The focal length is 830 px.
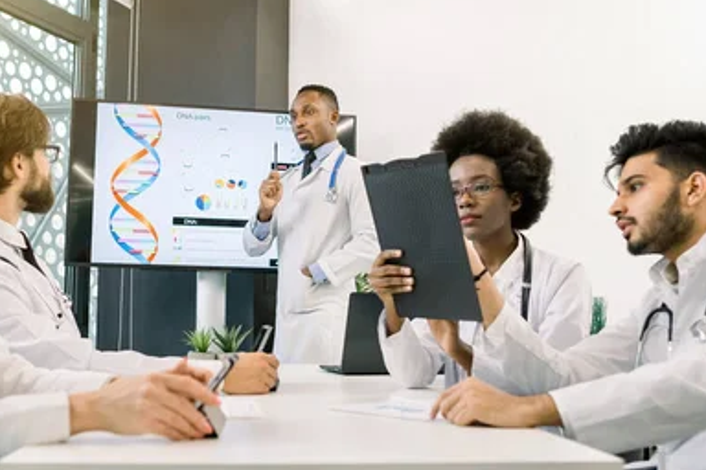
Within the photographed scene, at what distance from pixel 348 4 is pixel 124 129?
4.48 ft

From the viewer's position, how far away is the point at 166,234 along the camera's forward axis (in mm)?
3734

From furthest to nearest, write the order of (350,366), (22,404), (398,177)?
1. (350,366)
2. (398,177)
3. (22,404)

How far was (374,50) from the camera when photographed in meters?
4.21

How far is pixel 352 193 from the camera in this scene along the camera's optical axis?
349cm

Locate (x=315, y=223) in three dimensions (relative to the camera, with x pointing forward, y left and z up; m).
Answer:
(3.51, 0.16, 0.05)

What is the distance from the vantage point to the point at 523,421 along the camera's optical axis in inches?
45.8

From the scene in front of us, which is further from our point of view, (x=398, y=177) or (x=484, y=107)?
(x=484, y=107)

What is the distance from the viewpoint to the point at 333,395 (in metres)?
1.55

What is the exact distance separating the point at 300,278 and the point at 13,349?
186cm

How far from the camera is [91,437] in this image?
3.24 feet

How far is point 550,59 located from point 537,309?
83.4 inches

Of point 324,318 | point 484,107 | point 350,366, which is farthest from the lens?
point 484,107

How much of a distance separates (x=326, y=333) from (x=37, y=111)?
1634 millimetres

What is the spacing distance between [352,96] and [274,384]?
9.26ft

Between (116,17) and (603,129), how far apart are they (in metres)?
2.50

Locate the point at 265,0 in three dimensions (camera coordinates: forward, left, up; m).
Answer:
(4.15, 0.44, 1.18)

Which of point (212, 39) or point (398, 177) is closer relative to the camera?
point (398, 177)

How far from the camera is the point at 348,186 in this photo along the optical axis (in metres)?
3.49

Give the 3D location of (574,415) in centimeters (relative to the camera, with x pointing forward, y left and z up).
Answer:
(121, -32, -26)

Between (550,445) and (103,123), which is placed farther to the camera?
(103,123)

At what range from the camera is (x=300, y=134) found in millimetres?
3552

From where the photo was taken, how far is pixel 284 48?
4.33m
